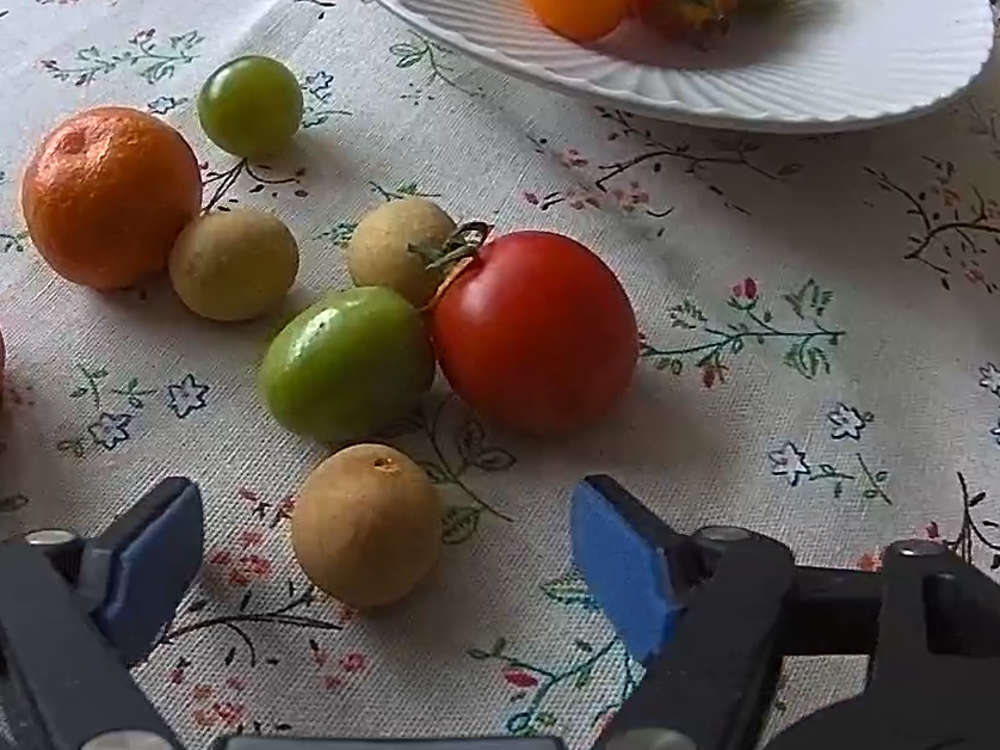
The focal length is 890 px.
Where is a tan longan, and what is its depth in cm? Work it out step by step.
Location: (366, 524)
Opposite edges: (309, 580), (426, 473)
Apparent span = √((426 - 309)² + (580 - 473)²) = 159 px
Real span ≈ 2.6 cm
Depth = focal length · real span / apparent span = 890 · 2.6 / 159 = 14.6 cm
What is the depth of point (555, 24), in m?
0.236
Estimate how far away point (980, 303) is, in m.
0.190
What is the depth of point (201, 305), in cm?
18.3
